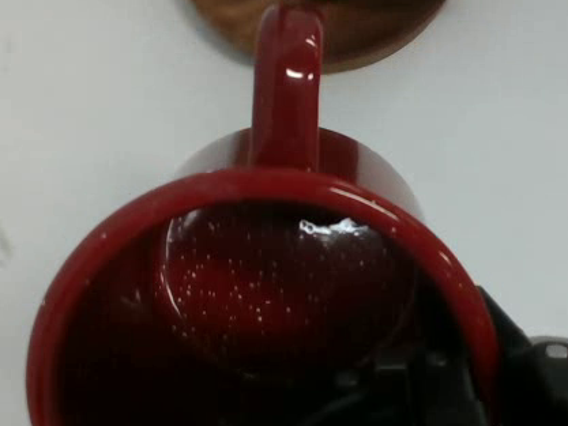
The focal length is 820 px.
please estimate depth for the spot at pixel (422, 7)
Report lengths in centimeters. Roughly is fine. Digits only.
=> 38
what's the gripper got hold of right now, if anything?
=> It looks to be holding a red mug by the rim.
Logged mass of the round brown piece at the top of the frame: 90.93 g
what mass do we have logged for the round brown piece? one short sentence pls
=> Its logged mass is 90.93 g.
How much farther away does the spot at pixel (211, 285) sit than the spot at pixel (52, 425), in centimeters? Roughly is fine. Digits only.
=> 5
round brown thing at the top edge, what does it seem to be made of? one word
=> Wood
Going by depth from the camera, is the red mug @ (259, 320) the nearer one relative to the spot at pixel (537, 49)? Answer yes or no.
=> yes
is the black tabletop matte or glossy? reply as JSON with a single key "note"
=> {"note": "the tabletop isn't black, it's white"}
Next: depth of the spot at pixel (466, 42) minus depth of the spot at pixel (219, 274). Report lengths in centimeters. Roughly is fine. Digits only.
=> 19
